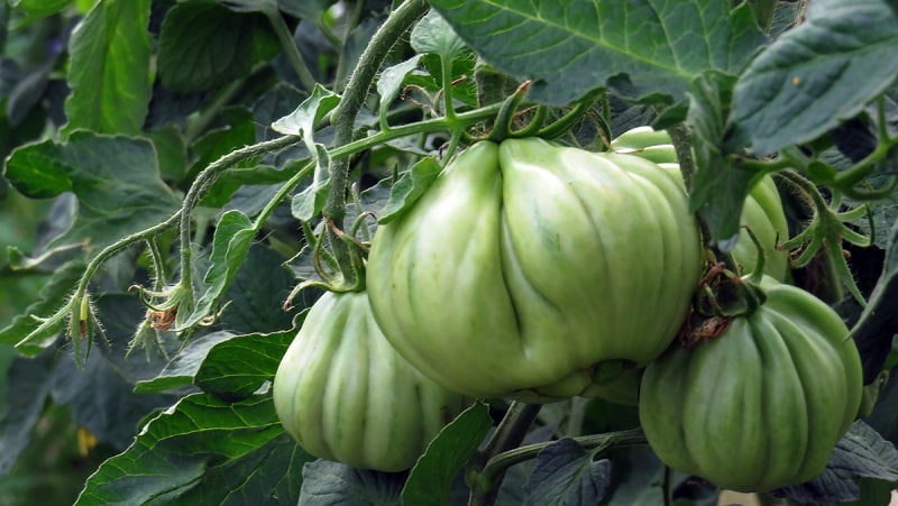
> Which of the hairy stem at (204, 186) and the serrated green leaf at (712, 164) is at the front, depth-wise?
the serrated green leaf
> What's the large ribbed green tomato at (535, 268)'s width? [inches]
roughly 3.9 inches
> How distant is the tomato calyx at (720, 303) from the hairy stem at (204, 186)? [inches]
roughly 7.1 inches
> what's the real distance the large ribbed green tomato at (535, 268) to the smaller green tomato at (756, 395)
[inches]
roughly 3.4 inches
